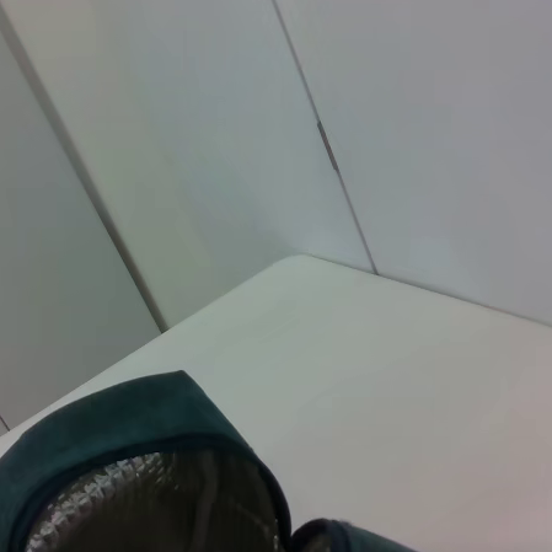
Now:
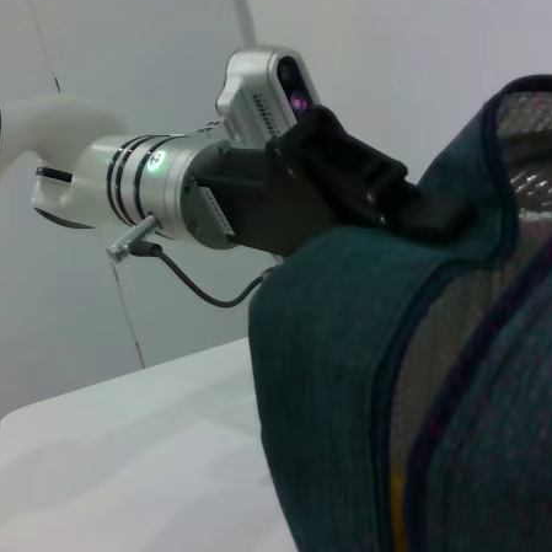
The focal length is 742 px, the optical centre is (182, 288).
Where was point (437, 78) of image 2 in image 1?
[185, 95]
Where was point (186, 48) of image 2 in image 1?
out of view
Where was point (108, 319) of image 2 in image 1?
out of view
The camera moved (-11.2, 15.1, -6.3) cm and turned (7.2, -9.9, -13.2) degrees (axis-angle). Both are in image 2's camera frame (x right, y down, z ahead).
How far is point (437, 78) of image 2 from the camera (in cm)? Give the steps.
Same point in image 1: (185, 95)
Lens distortion: small
With the camera's turn undone = (185, 95) rotated by (-7.2, 9.9, 13.2) degrees = (346, 209)
Parallax in y = 209 - 78 = 131 px
Pixels from centre = 209 - 288 = -79 px
Depth = (focal length * move down - pixels from centre * move ahead) / parallax = (742 * 15.1 - (-79) * (-6.3)) / 131 = (11204.2 - 497.7) / 131 = 10706.5 / 131 = 81.7 cm
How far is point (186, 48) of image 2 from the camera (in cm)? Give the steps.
Same point in image 1: out of view, so can't triangulate
Depth by eye ~ 134.9 cm
